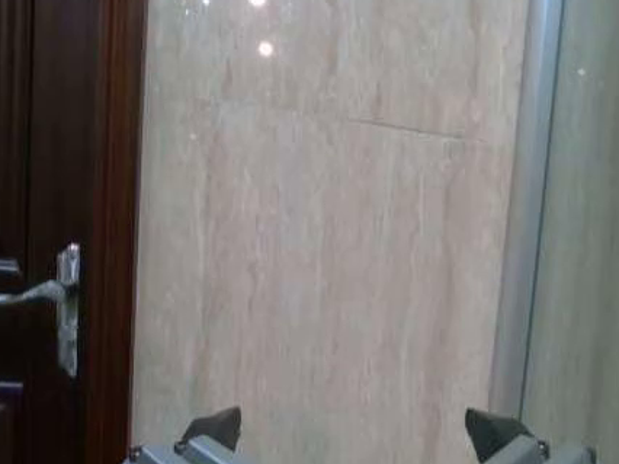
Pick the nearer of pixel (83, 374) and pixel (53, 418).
pixel (83, 374)
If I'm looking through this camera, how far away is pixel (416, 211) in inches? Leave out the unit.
25.3
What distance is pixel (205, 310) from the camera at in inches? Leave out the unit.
24.7
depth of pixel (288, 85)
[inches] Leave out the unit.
24.5
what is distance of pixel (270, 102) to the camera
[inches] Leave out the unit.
24.5
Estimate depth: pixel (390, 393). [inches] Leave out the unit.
25.8
